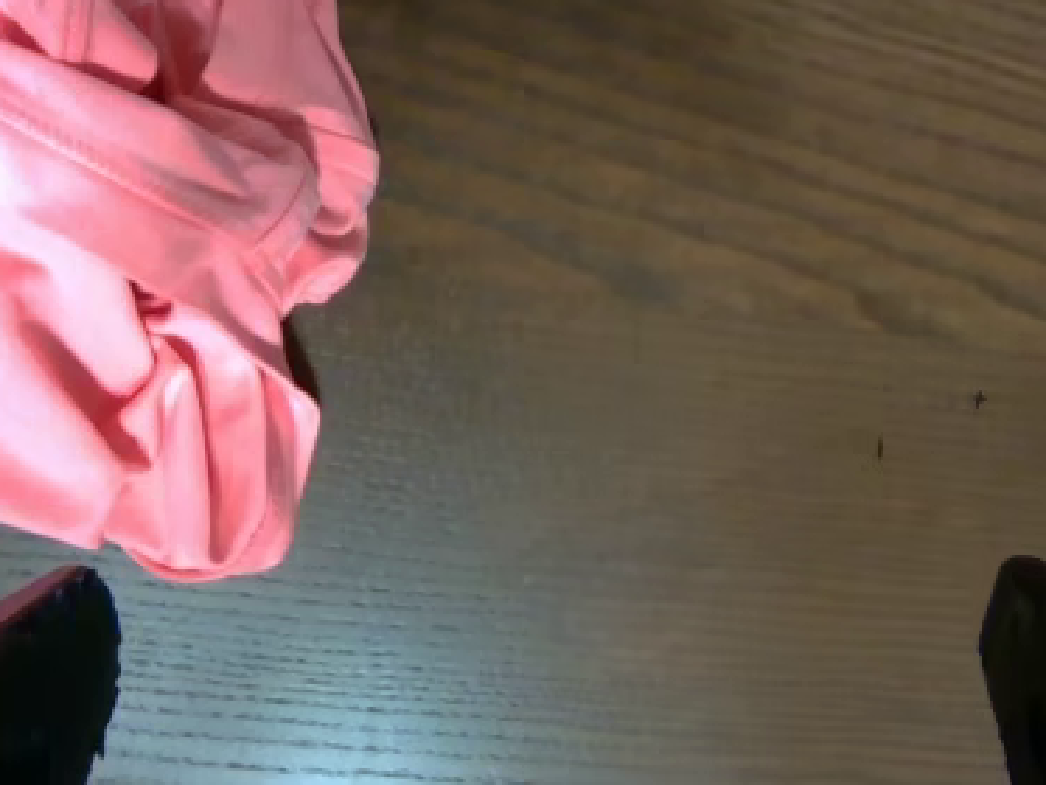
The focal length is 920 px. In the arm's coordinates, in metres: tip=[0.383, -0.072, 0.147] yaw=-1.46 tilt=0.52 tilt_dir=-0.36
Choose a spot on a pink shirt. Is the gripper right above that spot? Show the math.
Pink shirt: at (4, 149)
Spot straight below the gripper: (379, 413)
Error right in the image ≈ -0.079 m
Error up in the image ≈ 0.060 m
Image right, in the arm's axes = (cos(yaw), sin(yaw)) = (cos(-1.46), sin(-1.46)) = (0.111, -0.994)
Image up, in the arm's axes = (-sin(yaw), cos(yaw)) = (0.994, 0.111)
Move = error right × image right + error up × image up = -0.079 × (0.111, -0.994) + 0.060 × (0.994, 0.111) = (0.051, 0.085) m
Goal = tip + move = (0.383, -0.072) + (0.051, 0.085) = (0.434, 0.013) m
Length of the move = √(0.051² + 0.085²) = 0.099 m
Lined up (within 0.02 m)? 0.099 ≥ 0.02, so no
